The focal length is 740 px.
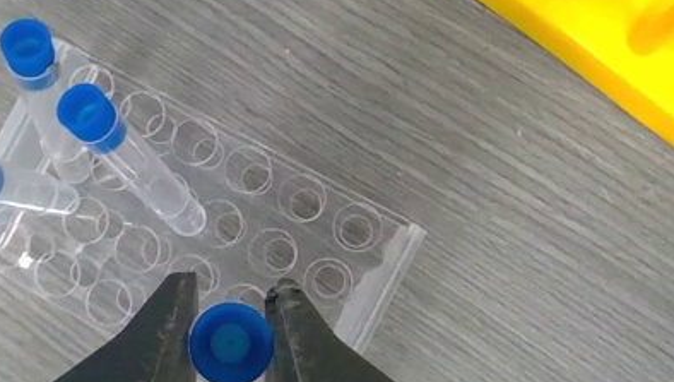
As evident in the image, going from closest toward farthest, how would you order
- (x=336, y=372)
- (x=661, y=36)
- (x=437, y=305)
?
(x=336, y=372)
(x=661, y=36)
(x=437, y=305)

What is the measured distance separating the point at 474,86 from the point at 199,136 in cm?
9.7

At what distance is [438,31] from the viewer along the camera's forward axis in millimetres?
264

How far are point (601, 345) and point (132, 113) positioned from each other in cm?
17.8

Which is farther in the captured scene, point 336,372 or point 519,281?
point 519,281

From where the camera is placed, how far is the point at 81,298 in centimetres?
25.3

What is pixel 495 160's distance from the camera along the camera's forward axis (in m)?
0.260

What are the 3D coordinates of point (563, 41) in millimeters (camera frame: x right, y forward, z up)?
(73, 255, 49)

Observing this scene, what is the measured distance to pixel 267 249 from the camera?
25.3 centimetres

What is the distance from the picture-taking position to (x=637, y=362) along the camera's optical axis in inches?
10.03

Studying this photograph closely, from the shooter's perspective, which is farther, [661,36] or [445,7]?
[445,7]

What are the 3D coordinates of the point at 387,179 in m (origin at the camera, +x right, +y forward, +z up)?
(0.016, 0.259, 0.004)

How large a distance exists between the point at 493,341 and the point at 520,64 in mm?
95

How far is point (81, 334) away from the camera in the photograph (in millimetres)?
253

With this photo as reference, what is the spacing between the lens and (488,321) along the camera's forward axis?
0.838ft

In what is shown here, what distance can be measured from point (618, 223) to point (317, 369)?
190 mm

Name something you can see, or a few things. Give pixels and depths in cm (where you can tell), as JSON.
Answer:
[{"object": "clear tray", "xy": [346, 233]}, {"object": "blue-capped vial", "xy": [230, 346], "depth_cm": 11.8}]

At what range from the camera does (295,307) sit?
0.403 feet
